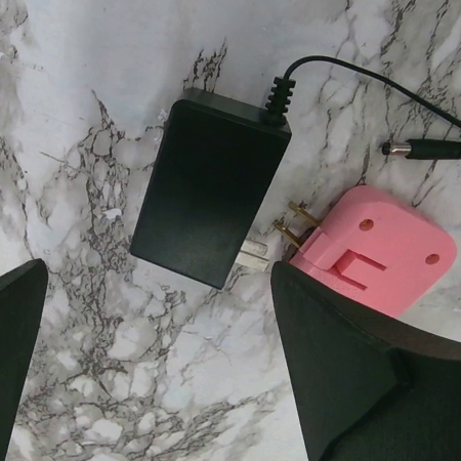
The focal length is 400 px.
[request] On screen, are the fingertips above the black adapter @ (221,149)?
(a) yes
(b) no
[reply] (b) no
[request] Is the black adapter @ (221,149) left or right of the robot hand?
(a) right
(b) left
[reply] (a) right
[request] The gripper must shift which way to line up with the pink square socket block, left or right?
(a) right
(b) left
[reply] (a) right
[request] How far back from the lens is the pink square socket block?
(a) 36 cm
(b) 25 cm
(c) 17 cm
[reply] (c) 17 cm
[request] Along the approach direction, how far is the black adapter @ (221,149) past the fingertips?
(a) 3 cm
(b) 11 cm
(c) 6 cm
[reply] (a) 3 cm
